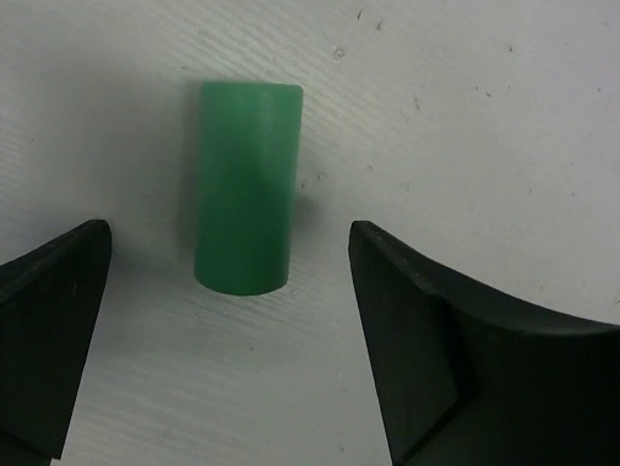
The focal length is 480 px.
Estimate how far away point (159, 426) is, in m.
0.172
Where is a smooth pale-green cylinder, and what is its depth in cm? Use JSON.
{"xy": [249, 141], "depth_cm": 13.0}
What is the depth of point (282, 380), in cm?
18.0
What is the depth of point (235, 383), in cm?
17.5
